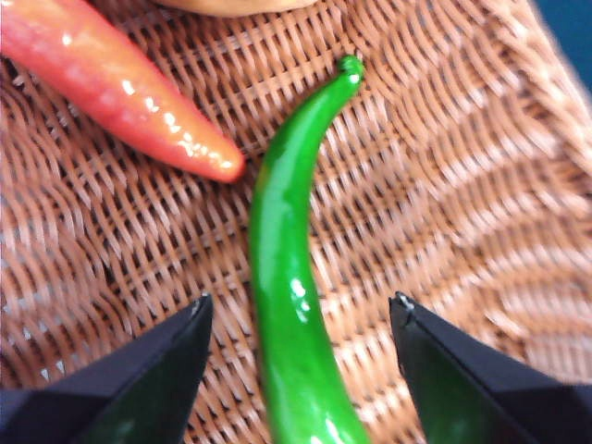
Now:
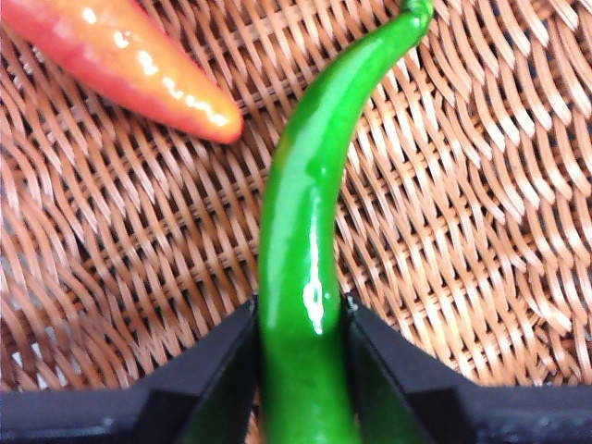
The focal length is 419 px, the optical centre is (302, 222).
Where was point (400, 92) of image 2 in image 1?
[373, 141]
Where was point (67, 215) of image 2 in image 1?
[96, 245]
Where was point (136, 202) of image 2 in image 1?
[155, 233]
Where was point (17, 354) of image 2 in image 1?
[45, 371]
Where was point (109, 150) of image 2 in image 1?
[133, 189]
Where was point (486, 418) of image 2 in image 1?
on the gripper
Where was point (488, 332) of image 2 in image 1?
hidden
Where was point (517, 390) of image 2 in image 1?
on the gripper
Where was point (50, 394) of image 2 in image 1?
on the gripper
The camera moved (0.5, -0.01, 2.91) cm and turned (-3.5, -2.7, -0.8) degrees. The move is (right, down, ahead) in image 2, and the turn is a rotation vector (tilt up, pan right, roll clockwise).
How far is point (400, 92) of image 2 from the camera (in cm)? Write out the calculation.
Same point in image 1: (373, 141)
Lens distortion: small
Without the rotation = (373, 141) rotated by (3.5, 2.7, 0.8) degrees = (396, 114)
Shift in y = 114 - 92 = 22 px
Pixels from centre = 114 - 222 = -108 px
Depth = (focal length * move down - pixels from centre * move ahead) / shift = (419 * (-0.01) - (-108) * 2.91) / 22 = (-4.19 - (-314.28)) / 22 = 310.09 / 22 = 14.1 cm
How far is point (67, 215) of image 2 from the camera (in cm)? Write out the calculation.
Same point in image 1: (96, 245)
Lens distortion: small
Without the rotation = (96, 245) rotated by (3.5, 2.7, 0.8) degrees = (120, 216)
Shift in x = 120 - 67 = 53 px
Pixels from centre = 120 - 302 = -182 px
Depth = (focal length * move right - pixels from centre * move ahead) / shift = (419 * 0.5 - (-182) * 2.91) / 53 = (209.5 - (-529.62)) / 53 = 739.12 / 53 = 13.9 cm
